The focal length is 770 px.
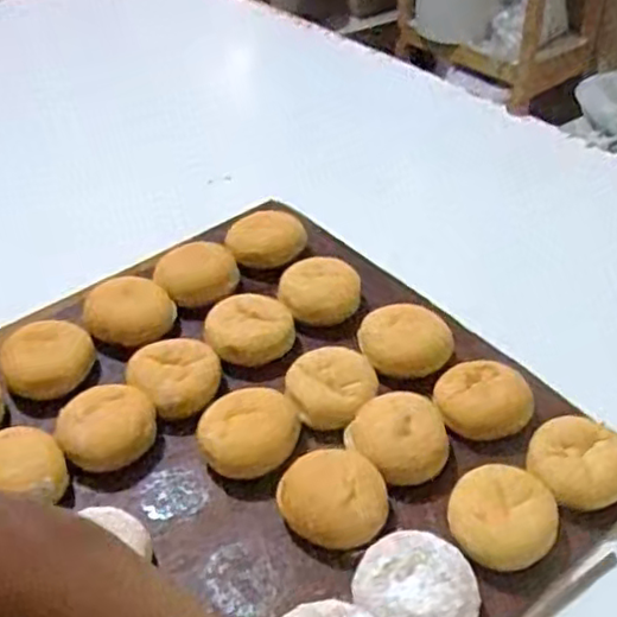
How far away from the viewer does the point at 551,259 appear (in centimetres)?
115.3

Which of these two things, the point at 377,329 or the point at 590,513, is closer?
the point at 590,513

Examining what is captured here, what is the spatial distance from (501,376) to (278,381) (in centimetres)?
21.1

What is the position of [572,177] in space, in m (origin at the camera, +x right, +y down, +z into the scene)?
(0.385, -0.191, 1.125)

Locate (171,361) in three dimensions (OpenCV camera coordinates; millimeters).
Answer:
(-131, 51, 739)

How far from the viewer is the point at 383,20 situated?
2.533m

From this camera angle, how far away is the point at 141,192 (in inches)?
65.17

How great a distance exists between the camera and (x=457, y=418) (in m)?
0.702

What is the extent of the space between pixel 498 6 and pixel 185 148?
119.2cm

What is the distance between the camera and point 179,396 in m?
0.723

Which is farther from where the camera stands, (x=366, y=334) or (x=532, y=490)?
(x=366, y=334)

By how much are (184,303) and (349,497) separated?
326 mm

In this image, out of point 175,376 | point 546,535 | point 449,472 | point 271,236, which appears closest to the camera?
point 546,535

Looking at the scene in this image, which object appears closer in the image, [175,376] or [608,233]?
[175,376]

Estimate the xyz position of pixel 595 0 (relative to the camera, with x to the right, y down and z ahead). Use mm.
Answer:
(854, -917, 2308)

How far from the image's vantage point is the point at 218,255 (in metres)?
0.864

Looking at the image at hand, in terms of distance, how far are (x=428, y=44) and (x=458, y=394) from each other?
2.045 meters

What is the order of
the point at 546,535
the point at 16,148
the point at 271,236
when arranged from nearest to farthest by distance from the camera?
the point at 546,535, the point at 271,236, the point at 16,148

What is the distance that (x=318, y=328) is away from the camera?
818 millimetres

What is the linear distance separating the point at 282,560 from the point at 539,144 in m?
0.783

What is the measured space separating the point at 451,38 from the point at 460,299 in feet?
4.944

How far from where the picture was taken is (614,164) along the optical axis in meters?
1.081

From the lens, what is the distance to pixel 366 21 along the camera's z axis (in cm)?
256.2
